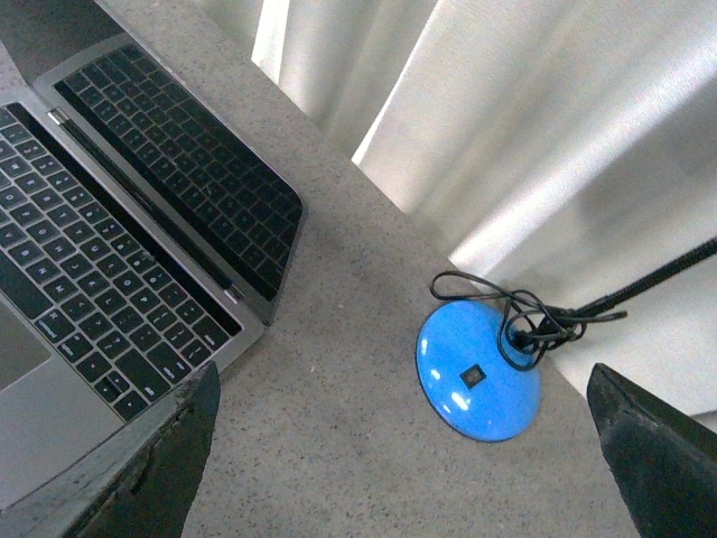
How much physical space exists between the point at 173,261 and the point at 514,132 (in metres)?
0.325

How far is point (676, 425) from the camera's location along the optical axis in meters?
0.077

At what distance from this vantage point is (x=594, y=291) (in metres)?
0.446

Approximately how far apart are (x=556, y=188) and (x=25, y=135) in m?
0.435

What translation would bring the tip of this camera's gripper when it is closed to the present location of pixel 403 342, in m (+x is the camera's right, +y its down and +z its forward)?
(0.034, 0.041, 0.318)

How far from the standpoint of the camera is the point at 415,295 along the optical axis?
0.450 m

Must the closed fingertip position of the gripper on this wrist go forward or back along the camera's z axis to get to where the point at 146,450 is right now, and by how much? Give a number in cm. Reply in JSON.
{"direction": "back", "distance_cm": 3.0}

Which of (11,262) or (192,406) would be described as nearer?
(192,406)

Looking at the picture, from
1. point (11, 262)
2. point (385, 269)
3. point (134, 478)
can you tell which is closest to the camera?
point (134, 478)

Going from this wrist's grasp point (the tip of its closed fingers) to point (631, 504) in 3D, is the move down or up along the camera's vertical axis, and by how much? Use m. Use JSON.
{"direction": "down", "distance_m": 0.022}

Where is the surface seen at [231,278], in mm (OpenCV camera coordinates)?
(-104, 3, 362)

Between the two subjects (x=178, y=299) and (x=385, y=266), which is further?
(x=385, y=266)

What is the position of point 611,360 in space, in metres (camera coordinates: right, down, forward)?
(0.245, 0.083, 0.431)

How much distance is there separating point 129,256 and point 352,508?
0.257 m

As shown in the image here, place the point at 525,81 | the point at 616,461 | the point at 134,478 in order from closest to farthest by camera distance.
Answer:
1. the point at 134,478
2. the point at 616,461
3. the point at 525,81

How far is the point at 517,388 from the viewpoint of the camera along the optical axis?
0.410 meters

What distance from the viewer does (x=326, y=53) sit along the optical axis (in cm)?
46.4

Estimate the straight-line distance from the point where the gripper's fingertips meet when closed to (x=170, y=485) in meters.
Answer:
0.049

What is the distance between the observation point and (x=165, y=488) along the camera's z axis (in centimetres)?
7.6

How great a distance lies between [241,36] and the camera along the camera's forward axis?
530 mm

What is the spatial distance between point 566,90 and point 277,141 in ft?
0.920

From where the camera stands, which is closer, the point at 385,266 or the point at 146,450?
the point at 146,450

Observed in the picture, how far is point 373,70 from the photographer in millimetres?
481

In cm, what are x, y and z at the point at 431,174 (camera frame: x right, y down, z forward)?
(7.5, -10.4, 46.0)

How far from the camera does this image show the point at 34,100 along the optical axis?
1.239 ft

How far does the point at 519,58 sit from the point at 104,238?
353 mm

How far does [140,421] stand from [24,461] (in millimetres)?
262
